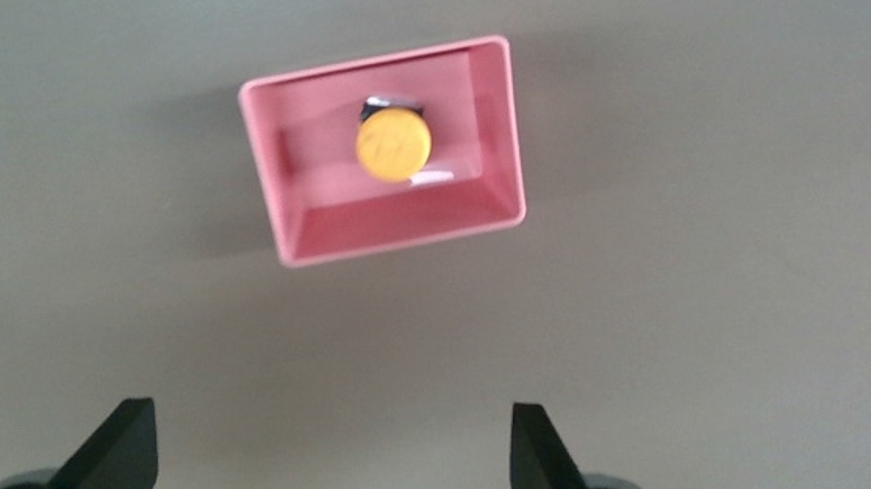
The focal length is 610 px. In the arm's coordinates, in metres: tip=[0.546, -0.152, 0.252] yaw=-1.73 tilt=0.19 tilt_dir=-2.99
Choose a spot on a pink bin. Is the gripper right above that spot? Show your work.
Pink bin: pixel (321, 172)
Where the gripper would land: (337, 177)
Offset right in the picture ≈ -0.011 m
Offset up in the picture ≈ 0.003 m
Picture right, in the arm's axes = (cos(yaw), sin(yaw)) = (cos(-1.73), sin(-1.73)) = (-0.159, -0.987)
Picture up, in the arm's axes = (-sin(yaw), cos(yaw)) = (0.987, -0.159)
Move = offset right × picture right + offset up × picture up = -0.011 × (-0.159, -0.987) + 0.003 × (0.987, -0.159) = (0.005, 0.010) m
Goal = tip + move = (0.546, -0.152) + (0.005, 0.010) = (0.551, -0.142) m
Length of the move = √(0.005² + 0.010²) = 0.011 m
Lined up (within 0.02 m)? 0.011 < 0.02, so yes
